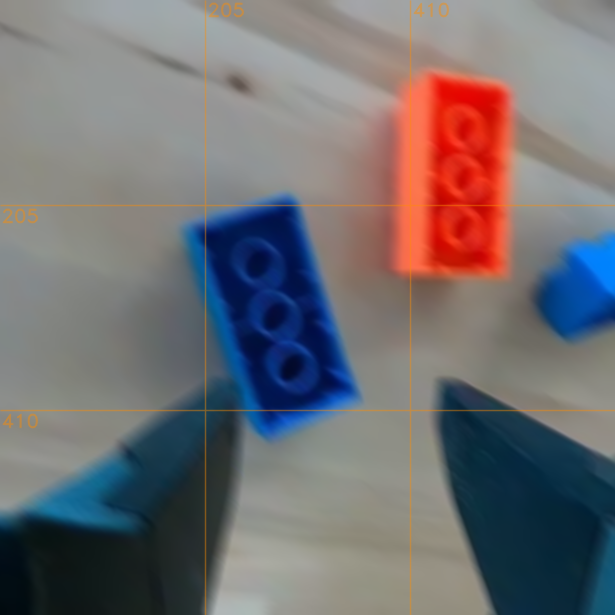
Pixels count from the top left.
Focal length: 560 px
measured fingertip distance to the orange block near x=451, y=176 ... 10 centimeters
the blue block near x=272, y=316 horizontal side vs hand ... left
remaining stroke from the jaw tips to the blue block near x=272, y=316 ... 6 centimeters
